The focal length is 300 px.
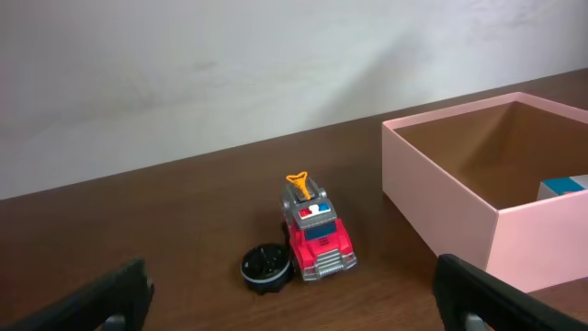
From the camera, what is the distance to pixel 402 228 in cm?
34.6

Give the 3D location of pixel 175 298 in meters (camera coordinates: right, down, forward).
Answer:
(-0.125, 0.138, 0.310)

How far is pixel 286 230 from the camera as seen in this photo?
0.358 metres

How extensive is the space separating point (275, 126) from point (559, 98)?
56.5 centimetres

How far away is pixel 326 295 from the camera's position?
28.5 cm

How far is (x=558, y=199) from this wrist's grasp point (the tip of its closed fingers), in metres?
0.214

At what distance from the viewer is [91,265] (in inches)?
14.74

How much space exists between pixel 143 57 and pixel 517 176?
1.986ft

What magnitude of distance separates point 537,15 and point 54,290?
0.962 metres

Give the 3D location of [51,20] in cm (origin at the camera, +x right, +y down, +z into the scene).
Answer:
(-38.9, -23.3, 47.3)

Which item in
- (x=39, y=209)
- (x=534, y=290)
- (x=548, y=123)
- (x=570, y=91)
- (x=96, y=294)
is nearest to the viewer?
(x=96, y=294)

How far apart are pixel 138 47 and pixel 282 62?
0.255m

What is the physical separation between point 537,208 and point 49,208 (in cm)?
68.0

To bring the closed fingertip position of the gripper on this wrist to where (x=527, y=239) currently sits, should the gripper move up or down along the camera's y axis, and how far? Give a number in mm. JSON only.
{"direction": "down", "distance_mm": 21}

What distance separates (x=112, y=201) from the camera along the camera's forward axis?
50.5cm

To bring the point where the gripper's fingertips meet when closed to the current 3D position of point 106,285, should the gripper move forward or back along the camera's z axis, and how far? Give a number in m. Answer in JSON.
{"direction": "back", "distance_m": 0.021}

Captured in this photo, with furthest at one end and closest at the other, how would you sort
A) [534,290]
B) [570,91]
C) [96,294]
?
1. [570,91]
2. [534,290]
3. [96,294]

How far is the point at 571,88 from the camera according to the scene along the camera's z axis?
0.611 m

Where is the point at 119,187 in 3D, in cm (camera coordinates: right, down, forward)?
(-32.4, 3.8, 54.9)

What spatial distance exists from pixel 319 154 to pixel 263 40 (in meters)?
0.232

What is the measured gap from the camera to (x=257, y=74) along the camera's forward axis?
0.573m

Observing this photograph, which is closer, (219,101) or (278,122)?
(219,101)

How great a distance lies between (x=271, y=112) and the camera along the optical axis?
0.613 meters

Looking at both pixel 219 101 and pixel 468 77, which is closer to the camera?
pixel 219 101

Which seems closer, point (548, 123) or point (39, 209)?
point (548, 123)

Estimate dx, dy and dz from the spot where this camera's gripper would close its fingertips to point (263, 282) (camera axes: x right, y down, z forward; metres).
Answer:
(-0.030, 0.080, 0.195)

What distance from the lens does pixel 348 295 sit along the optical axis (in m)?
0.282
